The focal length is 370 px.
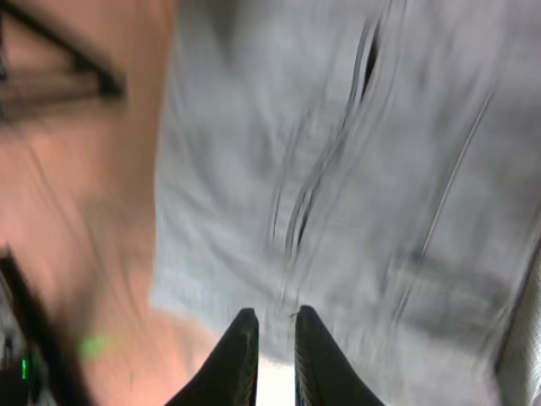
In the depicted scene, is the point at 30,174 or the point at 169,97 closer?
the point at 169,97

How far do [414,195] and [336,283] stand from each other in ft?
0.237

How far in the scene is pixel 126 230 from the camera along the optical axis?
1.181ft

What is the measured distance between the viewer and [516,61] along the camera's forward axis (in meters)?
0.176

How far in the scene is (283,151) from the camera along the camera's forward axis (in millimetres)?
255

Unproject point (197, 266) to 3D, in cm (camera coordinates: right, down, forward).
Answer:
(-5.9, 5.2, 30.2)

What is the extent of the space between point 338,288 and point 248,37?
19.4 cm

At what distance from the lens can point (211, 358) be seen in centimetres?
6.7

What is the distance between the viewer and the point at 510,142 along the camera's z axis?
6.96 inches

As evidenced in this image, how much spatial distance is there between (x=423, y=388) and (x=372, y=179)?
119mm

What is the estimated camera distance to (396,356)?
0.678ft

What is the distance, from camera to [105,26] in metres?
0.391

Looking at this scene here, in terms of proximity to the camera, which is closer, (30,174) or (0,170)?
(30,174)

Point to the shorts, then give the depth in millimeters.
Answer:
[393, 169], 210 millimeters

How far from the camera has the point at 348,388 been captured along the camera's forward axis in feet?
0.188

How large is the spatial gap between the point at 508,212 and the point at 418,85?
0.272ft

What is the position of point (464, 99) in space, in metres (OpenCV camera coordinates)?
(0.102, -0.054, 0.189)

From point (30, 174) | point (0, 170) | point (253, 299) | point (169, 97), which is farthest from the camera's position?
point (0, 170)
